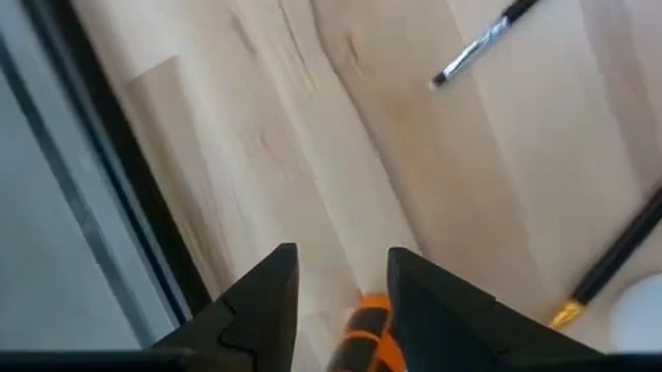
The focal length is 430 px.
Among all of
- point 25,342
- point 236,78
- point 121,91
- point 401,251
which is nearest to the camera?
point 401,251

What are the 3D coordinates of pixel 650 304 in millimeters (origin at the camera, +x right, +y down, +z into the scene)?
(126, 47, 175)

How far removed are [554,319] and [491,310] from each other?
0.157 m

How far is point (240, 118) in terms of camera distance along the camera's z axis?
0.734 feet

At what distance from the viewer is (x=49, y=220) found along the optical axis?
153.6 cm

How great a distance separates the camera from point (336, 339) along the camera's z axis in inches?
9.65

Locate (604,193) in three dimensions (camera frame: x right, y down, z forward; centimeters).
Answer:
(11.4, 0.3, 18.5)

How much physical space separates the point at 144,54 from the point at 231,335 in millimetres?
213

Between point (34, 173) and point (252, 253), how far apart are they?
1.627m

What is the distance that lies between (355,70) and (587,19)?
0.093m

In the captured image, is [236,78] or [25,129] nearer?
[236,78]

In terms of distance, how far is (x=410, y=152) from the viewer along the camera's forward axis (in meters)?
0.204

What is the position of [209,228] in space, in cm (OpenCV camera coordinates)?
(-7.3, 2.6, 25.0)

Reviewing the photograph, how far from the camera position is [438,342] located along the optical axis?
3.02 inches

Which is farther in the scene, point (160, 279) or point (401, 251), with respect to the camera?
point (160, 279)

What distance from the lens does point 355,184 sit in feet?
0.708

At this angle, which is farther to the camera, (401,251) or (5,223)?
(5,223)

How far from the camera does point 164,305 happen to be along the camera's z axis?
0.255 meters

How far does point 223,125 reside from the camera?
22.8 cm

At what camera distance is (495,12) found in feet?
0.584

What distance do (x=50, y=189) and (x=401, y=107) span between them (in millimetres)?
1668

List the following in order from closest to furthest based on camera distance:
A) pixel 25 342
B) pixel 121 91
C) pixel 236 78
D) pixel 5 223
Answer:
pixel 236 78 → pixel 121 91 → pixel 5 223 → pixel 25 342

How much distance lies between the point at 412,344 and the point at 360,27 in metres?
0.148
